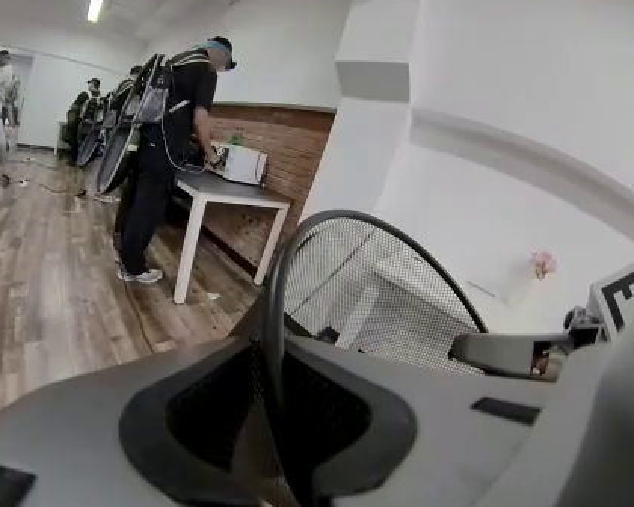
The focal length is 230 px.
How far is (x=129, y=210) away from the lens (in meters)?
1.027

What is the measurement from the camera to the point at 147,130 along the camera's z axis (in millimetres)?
879

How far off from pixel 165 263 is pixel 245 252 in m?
0.692

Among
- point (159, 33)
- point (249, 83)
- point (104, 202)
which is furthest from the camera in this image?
point (159, 33)

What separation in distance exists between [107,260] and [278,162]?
150.8cm

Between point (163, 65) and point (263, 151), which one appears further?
point (263, 151)

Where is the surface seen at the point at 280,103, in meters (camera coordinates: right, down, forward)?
(-0.237, -1.129, 1.475)

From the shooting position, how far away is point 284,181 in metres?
1.684

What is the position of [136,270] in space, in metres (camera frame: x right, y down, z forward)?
(-1.113, 0.149, 1.155)

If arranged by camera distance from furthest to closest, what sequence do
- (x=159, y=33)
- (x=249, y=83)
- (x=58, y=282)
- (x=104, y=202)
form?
1. (x=159, y=33)
2. (x=104, y=202)
3. (x=249, y=83)
4. (x=58, y=282)

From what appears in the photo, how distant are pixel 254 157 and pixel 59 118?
15.215 feet

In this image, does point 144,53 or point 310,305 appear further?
point 144,53

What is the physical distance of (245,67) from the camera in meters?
1.596

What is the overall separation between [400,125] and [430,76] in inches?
12.64

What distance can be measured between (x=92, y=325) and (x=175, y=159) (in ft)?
3.296

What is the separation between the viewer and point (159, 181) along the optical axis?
1.022 meters

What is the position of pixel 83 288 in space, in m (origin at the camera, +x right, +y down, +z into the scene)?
(-1.297, 0.267, 0.888)

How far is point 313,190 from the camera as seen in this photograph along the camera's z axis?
1346 millimetres

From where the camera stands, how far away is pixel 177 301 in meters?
1.223

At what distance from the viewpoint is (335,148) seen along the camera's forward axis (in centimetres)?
124.5

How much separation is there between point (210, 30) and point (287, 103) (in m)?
1.969

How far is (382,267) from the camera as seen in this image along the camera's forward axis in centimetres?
79.5

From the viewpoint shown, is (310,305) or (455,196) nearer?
(455,196)
